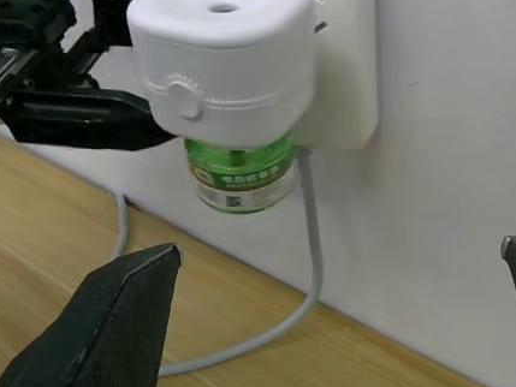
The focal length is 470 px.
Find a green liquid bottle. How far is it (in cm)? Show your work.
Pixel: (237, 182)
Endpoints: (193, 177), (294, 172)
Apparent span = √((294 − 193)² + (177 − 172)²) = 101 px
Real span ≈ 4.7 cm
Depth = focal length × real span ÷ apparent span = 470 × 4.7 ÷ 101 = 21.9 cm
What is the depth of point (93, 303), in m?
0.072
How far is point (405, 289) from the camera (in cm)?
31.7
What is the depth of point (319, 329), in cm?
36.8
